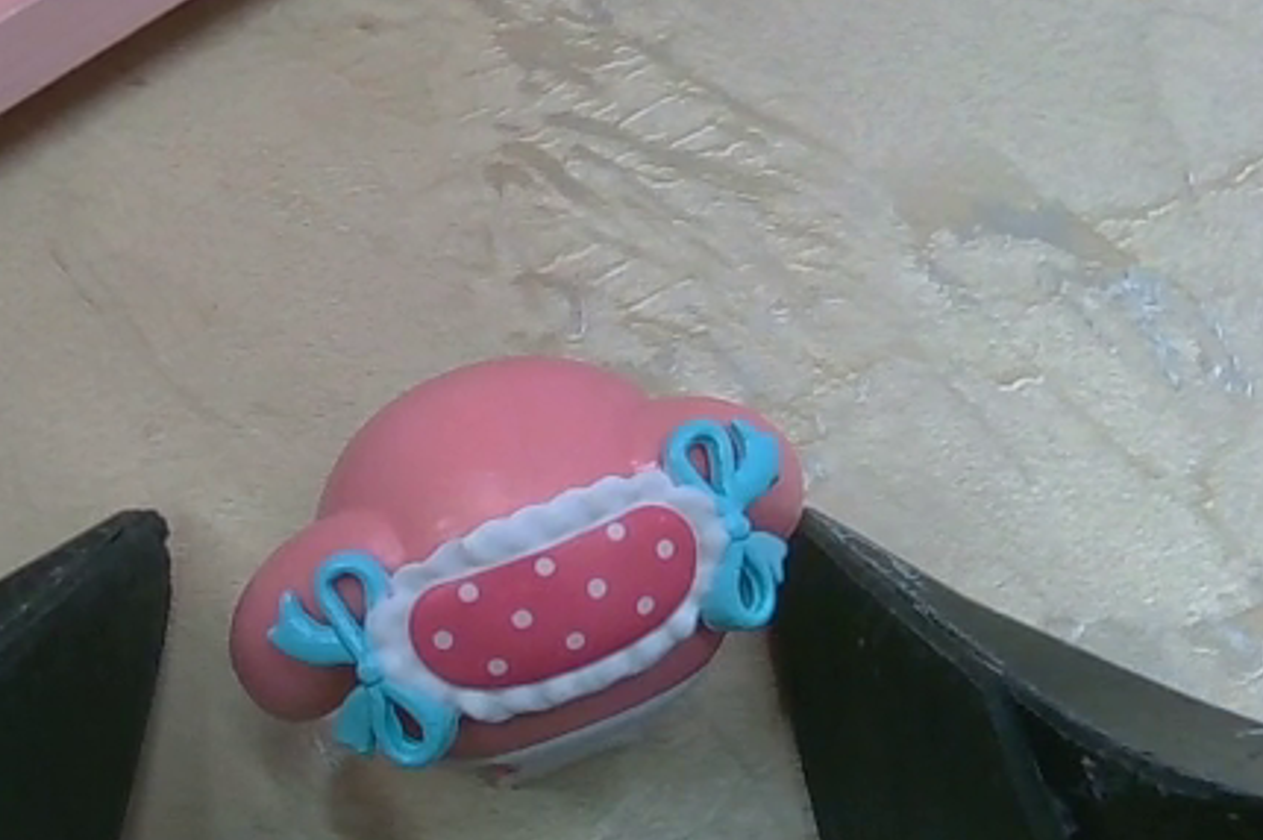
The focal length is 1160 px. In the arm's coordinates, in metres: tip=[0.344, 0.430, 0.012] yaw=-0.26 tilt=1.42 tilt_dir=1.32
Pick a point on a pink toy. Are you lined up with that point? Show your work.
Pink toy: at (538, 547)
Where the gripper would land, going straight down: (461, 535)
Offset right in the image ≈ 0.011 m
Offset up in the image ≈ -0.022 m
Image right, in the arm's axes = (cos(yaw), sin(yaw)) = (cos(-0.26), sin(-0.26)) = (0.966, -0.257)
Image up, in the arm's axes = (-sin(yaw), cos(yaw)) = (0.257, 0.966)
Move = offset right × image right + offset up × image up = 0.011 × (0.966, -0.257) + (-0.022) × (0.257, 0.966) = (0.005, -0.024) m
Goal = tip + move = (0.344, 0.430) + (0.005, -0.024) = (0.349, 0.406) m
Length of the move = √(0.005² + (-0.024)²) = 0.025 m
Lined up (within 0.02 m)? 0.025 ≥ 0.02, so no
